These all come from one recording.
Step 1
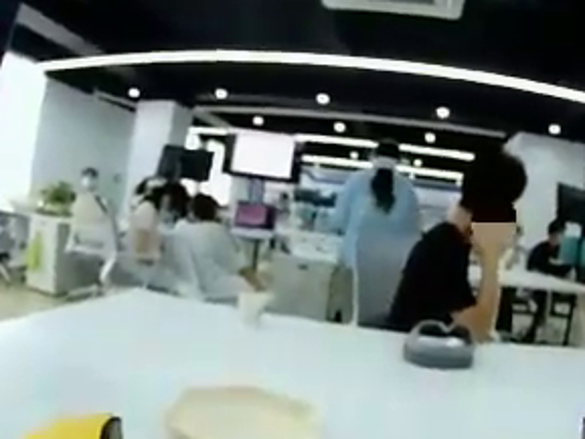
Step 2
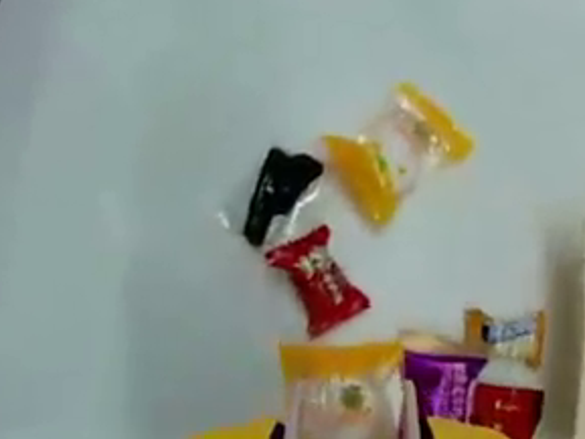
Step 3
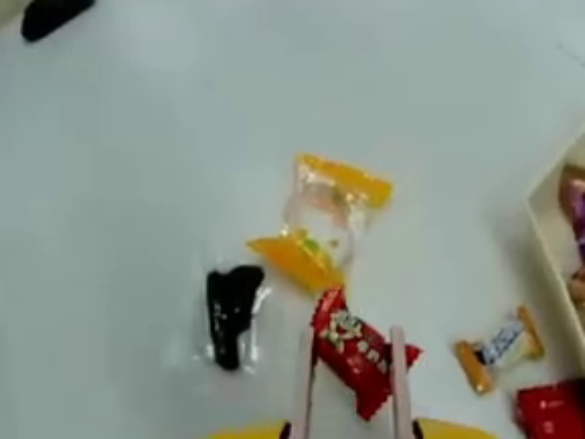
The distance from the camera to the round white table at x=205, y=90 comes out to 29 centimetres.
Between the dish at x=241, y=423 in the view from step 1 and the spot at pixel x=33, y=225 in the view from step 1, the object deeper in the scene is the spot at pixel x=33, y=225 in the view from step 1.
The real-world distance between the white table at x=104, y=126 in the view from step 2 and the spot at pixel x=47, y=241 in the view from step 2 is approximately 7 centimetres.
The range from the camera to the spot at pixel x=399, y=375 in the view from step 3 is 12 centimetres.
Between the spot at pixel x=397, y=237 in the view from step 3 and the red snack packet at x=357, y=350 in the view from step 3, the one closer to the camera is the red snack packet at x=357, y=350 in the view from step 3.
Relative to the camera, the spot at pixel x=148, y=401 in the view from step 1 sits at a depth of 60 centimetres.
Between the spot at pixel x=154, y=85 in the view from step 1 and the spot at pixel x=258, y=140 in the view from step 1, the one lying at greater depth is the spot at pixel x=154, y=85 in the view from step 1.
